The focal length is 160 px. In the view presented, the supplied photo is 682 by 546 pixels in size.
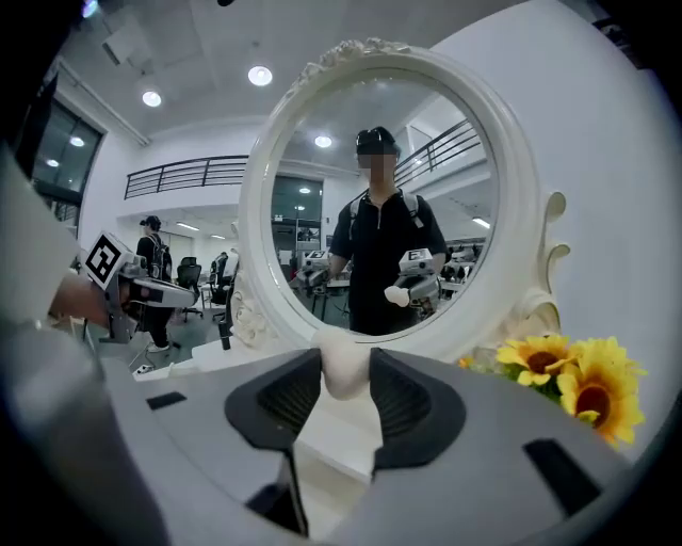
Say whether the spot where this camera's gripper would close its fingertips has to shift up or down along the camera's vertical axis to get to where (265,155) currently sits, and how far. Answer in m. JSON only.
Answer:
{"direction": "up", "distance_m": 0.341}

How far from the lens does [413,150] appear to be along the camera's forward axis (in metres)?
3.220

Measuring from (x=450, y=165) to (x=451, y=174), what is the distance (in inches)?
6.14

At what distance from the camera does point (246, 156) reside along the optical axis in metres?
3.041

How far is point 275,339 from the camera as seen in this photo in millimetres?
314

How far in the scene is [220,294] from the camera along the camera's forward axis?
2.501 m

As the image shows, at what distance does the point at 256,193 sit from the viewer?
0.336 m

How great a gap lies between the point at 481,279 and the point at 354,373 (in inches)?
7.14

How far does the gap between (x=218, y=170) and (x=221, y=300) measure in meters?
3.048

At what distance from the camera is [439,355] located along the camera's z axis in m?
0.166

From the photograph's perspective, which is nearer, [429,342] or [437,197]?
[429,342]

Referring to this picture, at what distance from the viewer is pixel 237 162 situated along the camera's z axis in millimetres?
2996

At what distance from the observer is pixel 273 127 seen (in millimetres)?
299

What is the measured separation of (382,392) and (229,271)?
3.460m

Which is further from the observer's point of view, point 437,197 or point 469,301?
point 437,197

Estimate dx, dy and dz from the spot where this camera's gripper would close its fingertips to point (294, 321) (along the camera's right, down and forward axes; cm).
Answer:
(-8.8, 4.0, 17.8)

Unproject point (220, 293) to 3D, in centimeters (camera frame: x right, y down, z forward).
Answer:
(-229.8, 41.2, 250.1)

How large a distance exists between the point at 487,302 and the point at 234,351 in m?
0.515

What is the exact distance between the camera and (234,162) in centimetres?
297.7

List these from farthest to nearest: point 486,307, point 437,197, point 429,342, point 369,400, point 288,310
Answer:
point 437,197, point 288,310, point 369,400, point 429,342, point 486,307

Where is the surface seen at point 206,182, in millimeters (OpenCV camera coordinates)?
(-3293, -2084, 2815)

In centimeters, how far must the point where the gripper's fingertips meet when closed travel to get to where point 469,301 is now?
16.8

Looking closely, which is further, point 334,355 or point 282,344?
point 282,344

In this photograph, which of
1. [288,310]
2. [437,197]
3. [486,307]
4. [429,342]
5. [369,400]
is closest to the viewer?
[486,307]

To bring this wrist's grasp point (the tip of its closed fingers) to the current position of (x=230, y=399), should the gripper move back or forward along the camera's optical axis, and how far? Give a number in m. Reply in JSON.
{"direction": "back", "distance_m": 0.061}

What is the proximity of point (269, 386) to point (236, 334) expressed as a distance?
1.448 ft

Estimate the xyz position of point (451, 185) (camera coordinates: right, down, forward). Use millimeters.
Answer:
(1833, -1502, 2325)
